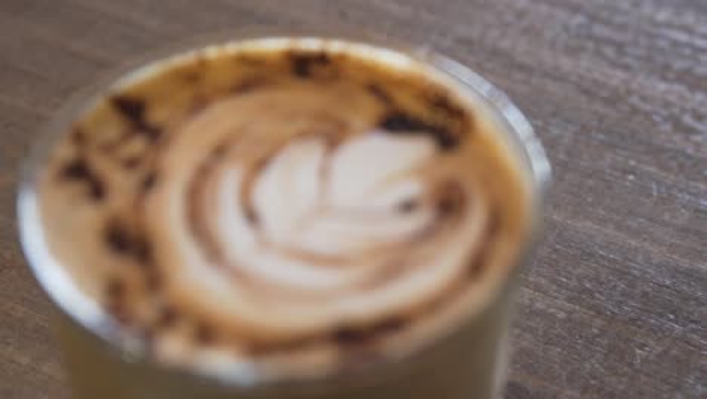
From the image, estimate how long the coffee drink at [286, 206] really is. Looks like 7cm.
How long is the glass rim at [153, 59] in actual size? It's about 8cm long.
Between the glass rim at [153, 59] and the coffee drink at [286, 206], how far is it? ~4cm
In this picture, how far from the camera is the glass rim at [153, 59]? 27cm or so.
